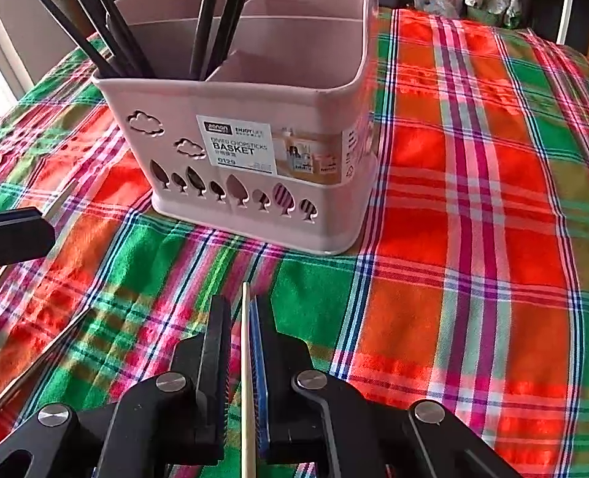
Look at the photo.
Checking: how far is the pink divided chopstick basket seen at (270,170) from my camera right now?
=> ~18.9 centimeters
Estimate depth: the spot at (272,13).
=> ~20.2 centimeters
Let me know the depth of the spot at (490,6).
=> ~104.9 centimeters
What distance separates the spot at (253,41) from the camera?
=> ~17.7 centimeters
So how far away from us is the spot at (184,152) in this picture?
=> ~20.1 centimeters
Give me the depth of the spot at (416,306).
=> ~19.8 centimeters
